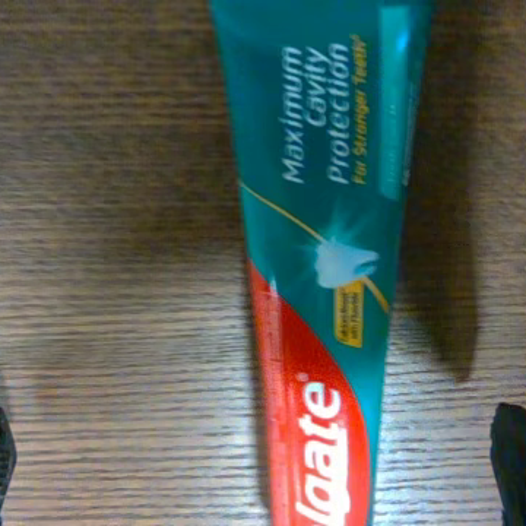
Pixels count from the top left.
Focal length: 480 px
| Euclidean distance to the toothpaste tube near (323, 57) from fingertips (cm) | 7 |
